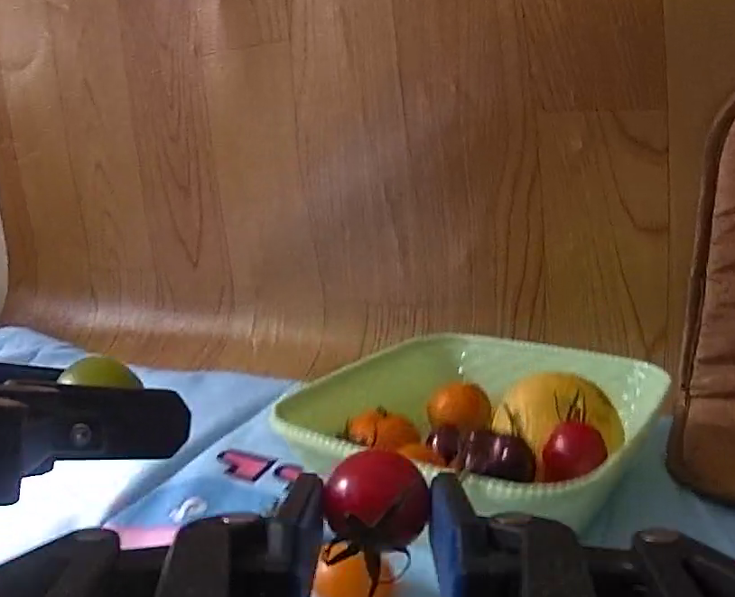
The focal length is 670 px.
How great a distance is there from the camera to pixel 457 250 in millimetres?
489

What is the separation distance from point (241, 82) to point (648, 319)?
1.165 ft

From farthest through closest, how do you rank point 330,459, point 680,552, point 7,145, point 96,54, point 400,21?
1. point 7,145
2. point 96,54
3. point 400,21
4. point 330,459
5. point 680,552

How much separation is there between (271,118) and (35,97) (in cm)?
29.0

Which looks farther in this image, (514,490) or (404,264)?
(404,264)

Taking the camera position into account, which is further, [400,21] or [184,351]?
[184,351]

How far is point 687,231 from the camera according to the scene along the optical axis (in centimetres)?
41.7

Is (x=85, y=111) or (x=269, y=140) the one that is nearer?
(x=269, y=140)

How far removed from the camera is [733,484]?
298 mm

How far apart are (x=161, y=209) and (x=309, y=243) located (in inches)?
6.13

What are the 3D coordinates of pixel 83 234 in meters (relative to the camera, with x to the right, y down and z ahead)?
(-0.287, -0.067, 0.638)

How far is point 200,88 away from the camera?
529mm

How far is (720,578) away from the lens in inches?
2.83

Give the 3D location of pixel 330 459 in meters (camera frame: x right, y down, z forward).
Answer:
(-0.016, 0.071, 0.293)

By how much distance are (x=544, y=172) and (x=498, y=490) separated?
0.265 m

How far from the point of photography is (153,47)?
536 mm

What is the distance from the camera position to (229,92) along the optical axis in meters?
0.518

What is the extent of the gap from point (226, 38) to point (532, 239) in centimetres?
28.5

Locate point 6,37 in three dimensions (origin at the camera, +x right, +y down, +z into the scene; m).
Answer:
(-0.376, -0.277, 0.595)

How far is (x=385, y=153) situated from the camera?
1.564 ft

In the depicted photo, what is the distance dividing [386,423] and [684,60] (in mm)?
288

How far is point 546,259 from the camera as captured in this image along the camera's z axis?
0.465m

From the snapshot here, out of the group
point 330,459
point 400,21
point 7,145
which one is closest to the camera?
point 330,459
